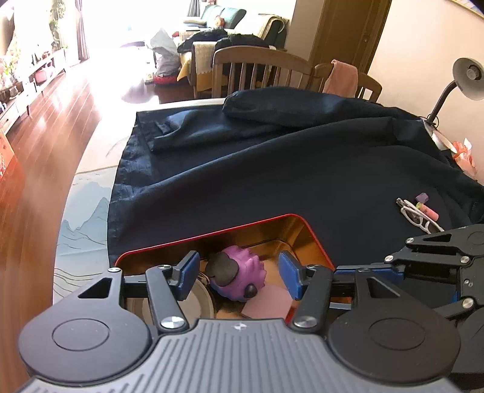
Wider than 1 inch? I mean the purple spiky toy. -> yep
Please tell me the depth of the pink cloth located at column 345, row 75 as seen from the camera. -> 34.8 inches.
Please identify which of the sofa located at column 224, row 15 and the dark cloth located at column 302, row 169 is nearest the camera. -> Pretty sure it's the dark cloth.
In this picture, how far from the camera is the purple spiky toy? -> About 7.1 inches.
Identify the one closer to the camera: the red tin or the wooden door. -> Pretty sure it's the red tin.
